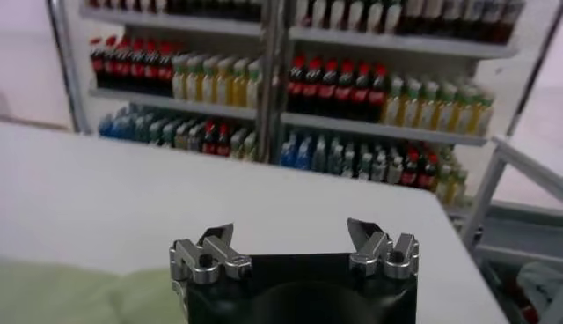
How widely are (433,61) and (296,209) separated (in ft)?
4.313

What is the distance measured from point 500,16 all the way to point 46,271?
147.6cm

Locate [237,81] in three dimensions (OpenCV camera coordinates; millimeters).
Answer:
(-217, -381, 1322)

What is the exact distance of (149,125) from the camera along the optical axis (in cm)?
152.6

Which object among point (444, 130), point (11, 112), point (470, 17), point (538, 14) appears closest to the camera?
point (470, 17)

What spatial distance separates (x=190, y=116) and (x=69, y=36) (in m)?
1.189

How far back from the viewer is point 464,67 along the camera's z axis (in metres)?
1.434

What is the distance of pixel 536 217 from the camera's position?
6.421 feet

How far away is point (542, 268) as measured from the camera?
1.022 meters

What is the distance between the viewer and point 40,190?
0.493m

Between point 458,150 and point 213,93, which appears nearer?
point 213,93

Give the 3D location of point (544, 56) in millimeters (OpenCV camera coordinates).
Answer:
(891, -374, 998)

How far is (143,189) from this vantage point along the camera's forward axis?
523 millimetres

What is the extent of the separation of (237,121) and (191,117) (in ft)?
0.938

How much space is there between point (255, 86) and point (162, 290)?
1098 mm

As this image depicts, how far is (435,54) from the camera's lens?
1.417m

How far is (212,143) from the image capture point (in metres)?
1.437

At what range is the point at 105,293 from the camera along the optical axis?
1.021 feet

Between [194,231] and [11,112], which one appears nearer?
[194,231]

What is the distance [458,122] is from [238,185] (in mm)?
1067

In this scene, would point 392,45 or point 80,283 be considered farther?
point 392,45

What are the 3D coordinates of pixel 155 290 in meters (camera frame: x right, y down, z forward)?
(-0.144, 0.139, 0.322)

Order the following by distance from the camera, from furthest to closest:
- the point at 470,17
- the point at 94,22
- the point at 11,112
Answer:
the point at 11,112 → the point at 94,22 → the point at 470,17
